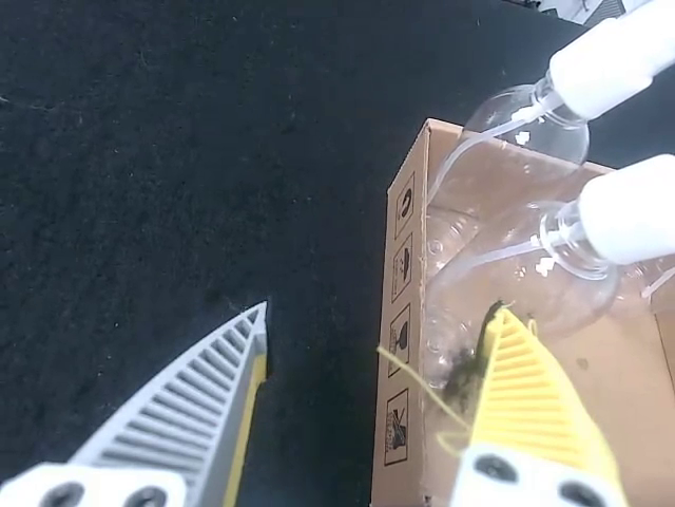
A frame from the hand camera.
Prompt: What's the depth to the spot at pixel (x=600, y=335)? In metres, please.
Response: 0.225 metres

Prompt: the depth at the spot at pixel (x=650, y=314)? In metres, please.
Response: 0.238 metres

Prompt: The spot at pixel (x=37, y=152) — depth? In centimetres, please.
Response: 20.8 centimetres

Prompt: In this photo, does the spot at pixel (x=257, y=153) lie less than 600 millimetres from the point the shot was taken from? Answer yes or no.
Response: yes

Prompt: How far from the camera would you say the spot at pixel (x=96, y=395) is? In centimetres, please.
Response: 17.0 centimetres

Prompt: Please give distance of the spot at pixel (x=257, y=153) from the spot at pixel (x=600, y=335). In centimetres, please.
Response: 18.4 centimetres

